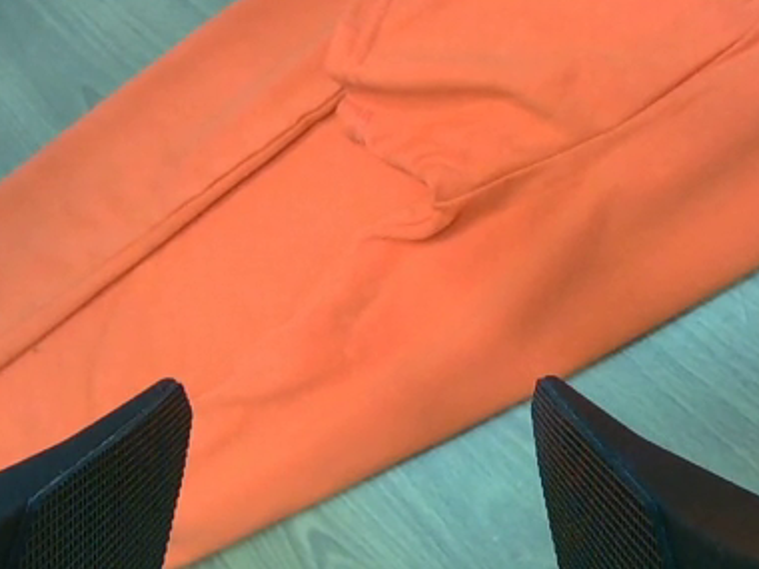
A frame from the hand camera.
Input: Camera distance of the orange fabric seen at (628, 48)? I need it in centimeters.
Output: 28.7
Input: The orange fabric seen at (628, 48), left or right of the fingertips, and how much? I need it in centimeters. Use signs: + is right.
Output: 9.5
